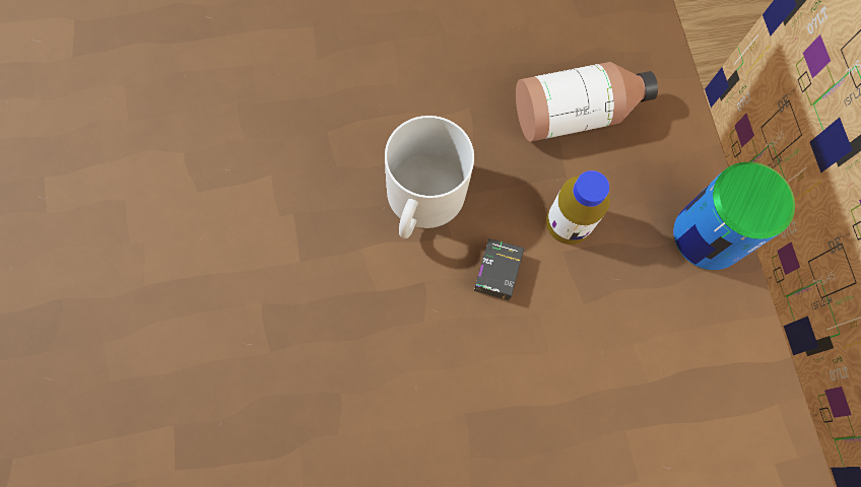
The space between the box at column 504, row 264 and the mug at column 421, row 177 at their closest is 43 mm.
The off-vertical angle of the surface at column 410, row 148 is 1°.
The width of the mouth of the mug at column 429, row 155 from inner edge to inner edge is 79 mm.
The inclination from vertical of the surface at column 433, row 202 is 1°.
